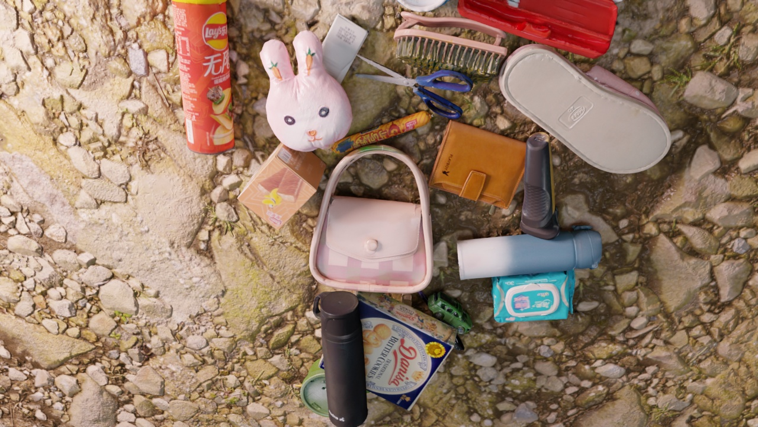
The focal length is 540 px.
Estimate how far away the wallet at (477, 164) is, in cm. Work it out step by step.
Edges: (437, 153), (522, 178)
Real span across the view ≈ 13.2 cm
Apparent span = √((522 − 437)² + (178 − 153)²) = 89 px
Depth = focal length × real span ÷ apparent span = 540 × 13.2 ÷ 89 = 80.1 cm
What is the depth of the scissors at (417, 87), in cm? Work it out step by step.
Edges: (358, 55), (460, 92)
Real span across the view ≈ 14.7 cm
Apparent span = √((460 − 358)² + (92 − 55)²) = 109 px
Depth = focal length × real span ÷ apparent span = 540 × 14.7 ÷ 109 = 72.8 cm
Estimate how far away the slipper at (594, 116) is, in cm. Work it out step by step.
Edges: (514, 51), (659, 161)
Real span across the view ≈ 24.7 cm
Apparent span = √((659 − 514)² + (161 − 51)²) = 182 px
Depth = focal length × real span ÷ apparent span = 540 × 24.7 ÷ 182 = 73.3 cm
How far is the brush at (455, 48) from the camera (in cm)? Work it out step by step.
Edges: (394, 33), (506, 55)
Real span across the view ≈ 15.0 cm
Apparent span = √((506 − 394)² + (55 − 33)²) = 114 px
Depth = focal length × real span ÷ apparent span = 540 × 15.0 ÷ 114 = 71.1 cm
